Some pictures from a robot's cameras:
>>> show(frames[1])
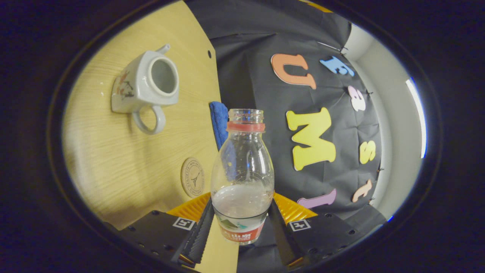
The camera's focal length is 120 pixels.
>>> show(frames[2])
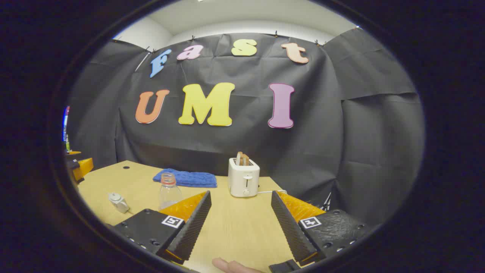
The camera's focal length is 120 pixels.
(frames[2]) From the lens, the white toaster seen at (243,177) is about 479 millimetres away.
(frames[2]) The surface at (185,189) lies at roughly 503 millimetres from the camera.
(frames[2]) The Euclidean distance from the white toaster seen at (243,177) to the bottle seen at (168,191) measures 339 millimetres.
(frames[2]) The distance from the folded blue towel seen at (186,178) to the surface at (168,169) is 188 millimetres.
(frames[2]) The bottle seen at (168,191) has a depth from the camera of 179 millimetres.
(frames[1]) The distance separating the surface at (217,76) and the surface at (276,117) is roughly 476 millimetres.
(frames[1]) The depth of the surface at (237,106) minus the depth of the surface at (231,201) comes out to 559 millimetres.
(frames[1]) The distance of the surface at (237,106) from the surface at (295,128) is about 355 millimetres.
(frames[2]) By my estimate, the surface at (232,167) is 506 millimetres from the camera.
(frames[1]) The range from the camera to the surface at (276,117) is 651 millimetres.
